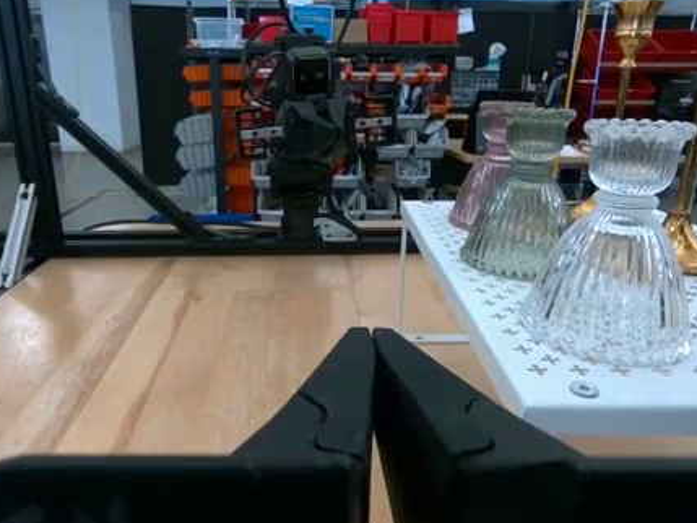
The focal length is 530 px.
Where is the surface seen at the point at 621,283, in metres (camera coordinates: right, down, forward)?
(0.108, 0.009, 0.215)

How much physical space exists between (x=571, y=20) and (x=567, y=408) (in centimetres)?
508.1

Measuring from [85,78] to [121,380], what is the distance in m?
4.380

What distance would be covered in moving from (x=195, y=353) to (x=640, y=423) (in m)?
0.383

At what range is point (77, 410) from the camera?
393mm

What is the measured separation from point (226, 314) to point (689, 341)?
43.2 centimetres

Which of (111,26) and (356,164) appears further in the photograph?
(111,26)

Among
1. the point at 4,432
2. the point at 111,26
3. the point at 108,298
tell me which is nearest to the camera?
the point at 4,432

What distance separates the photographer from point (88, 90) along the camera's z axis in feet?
13.396

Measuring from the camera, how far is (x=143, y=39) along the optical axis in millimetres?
3693

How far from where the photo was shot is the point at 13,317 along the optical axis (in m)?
0.540

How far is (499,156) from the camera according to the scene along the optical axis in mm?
386

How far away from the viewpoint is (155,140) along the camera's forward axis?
3.896 m

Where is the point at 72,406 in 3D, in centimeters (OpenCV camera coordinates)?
(-21.6, 11.4, 39.7)

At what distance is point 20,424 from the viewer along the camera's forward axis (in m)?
0.373

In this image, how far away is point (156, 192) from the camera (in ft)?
2.307

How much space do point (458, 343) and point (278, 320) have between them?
18.5 centimetres

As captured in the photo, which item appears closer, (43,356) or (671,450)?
(671,450)

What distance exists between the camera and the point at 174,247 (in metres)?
0.734

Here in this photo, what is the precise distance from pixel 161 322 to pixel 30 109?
0.355 m

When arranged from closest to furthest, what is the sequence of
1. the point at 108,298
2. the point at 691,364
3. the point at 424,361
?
1. the point at 424,361
2. the point at 691,364
3. the point at 108,298

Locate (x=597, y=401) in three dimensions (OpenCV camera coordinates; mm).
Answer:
(86, 49, 188)

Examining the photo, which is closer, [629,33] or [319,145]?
[629,33]
